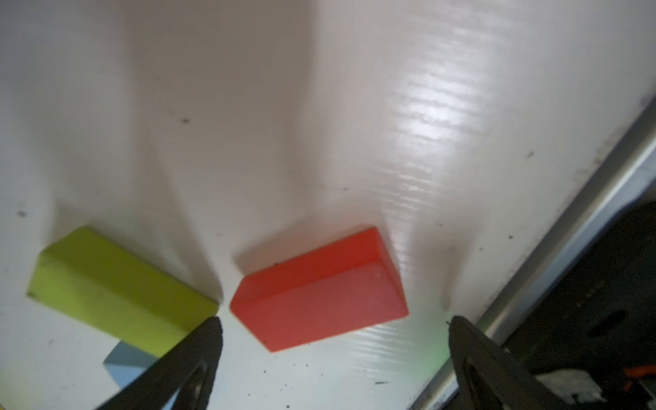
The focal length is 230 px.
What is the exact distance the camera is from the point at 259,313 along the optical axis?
0.088 m

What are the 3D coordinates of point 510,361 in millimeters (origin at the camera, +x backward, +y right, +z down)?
(-72, 56, 47)

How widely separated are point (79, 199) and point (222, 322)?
0.248 feet

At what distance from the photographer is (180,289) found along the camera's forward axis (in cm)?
10.0

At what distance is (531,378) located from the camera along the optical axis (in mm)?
66

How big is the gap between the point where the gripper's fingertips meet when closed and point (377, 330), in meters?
0.027

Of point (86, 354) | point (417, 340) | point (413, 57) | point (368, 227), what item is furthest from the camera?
point (86, 354)

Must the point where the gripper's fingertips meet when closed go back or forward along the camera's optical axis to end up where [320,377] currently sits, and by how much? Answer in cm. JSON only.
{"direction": "forward", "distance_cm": 3.5}

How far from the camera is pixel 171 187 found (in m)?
0.083

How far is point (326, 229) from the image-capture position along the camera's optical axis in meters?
0.087

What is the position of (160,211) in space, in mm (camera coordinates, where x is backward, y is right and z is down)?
(-89, -67, 4)

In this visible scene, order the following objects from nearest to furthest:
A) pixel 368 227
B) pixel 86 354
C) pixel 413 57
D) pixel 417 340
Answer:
pixel 413 57 < pixel 368 227 < pixel 417 340 < pixel 86 354

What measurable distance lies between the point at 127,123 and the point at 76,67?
1.7 cm

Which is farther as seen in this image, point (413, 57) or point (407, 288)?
point (407, 288)

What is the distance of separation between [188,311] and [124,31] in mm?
93

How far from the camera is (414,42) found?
60 millimetres

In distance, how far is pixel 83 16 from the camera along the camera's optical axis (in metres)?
0.062

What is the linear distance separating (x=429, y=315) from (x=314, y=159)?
0.273 feet

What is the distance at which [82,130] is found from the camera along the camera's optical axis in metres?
0.075

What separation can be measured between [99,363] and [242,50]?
18.4cm

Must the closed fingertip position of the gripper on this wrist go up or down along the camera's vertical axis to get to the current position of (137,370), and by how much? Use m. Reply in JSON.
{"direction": "down", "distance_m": 0.025}

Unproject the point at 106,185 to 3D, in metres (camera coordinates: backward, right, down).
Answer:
(-0.085, -0.084, -0.005)

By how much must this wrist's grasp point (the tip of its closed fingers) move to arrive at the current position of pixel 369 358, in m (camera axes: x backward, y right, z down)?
(-0.025, 0.019, 0.026)

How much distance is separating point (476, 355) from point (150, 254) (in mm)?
134

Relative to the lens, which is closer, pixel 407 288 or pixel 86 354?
pixel 407 288

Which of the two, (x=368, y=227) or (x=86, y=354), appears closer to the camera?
(x=368, y=227)

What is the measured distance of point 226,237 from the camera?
92 millimetres
